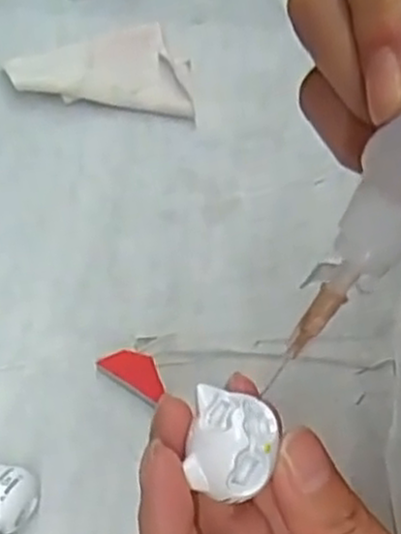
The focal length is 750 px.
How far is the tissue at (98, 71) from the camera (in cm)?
35.9
